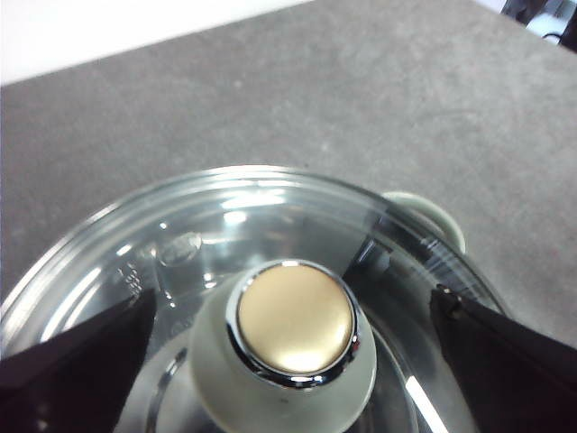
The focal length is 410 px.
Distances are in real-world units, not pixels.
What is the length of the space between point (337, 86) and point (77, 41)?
33.5 centimetres

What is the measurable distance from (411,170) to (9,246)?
1.354ft

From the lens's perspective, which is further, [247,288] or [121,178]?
[121,178]

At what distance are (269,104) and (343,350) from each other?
1.412 feet

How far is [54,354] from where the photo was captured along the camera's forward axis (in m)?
0.088

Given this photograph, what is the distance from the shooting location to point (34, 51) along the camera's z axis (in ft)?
1.588

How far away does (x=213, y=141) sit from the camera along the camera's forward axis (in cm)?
46.7

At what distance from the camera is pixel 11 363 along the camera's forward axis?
0.084 meters

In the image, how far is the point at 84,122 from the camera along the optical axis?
460 mm

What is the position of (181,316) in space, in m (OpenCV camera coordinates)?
(-0.067, 0.058, 0.241)

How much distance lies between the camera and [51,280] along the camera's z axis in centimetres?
19.8

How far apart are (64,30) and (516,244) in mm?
569

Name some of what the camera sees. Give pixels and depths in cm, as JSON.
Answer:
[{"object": "knob", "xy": [293, 329], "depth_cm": 14.2}]

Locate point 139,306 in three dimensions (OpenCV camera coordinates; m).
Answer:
(-0.044, 0.025, 0.116)

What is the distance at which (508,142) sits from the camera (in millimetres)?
537

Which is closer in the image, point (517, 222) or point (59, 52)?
point (517, 222)

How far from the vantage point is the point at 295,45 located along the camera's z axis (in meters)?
0.623

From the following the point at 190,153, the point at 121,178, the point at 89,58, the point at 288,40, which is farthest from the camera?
the point at 288,40
